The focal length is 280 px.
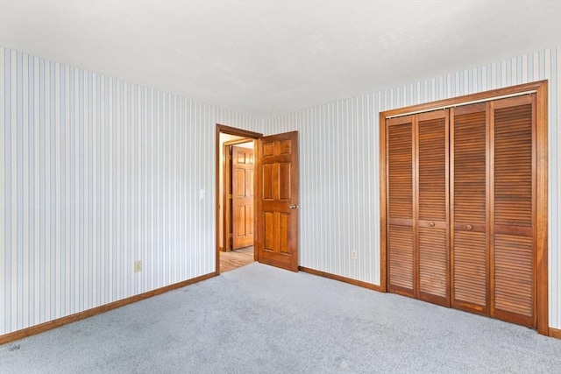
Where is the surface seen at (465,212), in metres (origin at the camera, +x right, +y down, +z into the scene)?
(1.79, 0.25, 2.71)

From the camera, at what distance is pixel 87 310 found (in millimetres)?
2623

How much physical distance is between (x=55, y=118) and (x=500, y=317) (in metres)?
4.31

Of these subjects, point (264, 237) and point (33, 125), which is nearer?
point (33, 125)

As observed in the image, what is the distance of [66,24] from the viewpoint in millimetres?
1905

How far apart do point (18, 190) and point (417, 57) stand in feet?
11.4

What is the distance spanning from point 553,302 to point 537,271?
0.25 metres

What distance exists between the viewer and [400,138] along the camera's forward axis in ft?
10.3

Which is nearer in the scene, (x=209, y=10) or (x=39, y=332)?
(x=209, y=10)

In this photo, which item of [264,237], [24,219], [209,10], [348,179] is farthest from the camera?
[264,237]

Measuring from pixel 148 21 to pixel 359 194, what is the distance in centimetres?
270

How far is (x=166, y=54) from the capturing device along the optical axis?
234cm

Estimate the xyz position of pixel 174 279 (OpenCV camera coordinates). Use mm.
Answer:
(-1259, 1107, 3355)

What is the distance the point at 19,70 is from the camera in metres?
2.27

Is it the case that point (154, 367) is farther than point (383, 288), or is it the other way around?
point (383, 288)

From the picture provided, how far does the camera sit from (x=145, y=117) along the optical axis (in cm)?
311

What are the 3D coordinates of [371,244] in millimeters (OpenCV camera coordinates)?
(1074, 685, 3334)

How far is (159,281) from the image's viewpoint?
3207 millimetres

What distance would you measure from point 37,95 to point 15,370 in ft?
6.80

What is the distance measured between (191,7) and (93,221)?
212cm

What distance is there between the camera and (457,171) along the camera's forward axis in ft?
9.02

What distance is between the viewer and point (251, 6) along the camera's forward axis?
172cm

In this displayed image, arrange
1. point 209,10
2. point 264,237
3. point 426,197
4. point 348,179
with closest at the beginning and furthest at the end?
point 209,10 → point 426,197 → point 348,179 → point 264,237
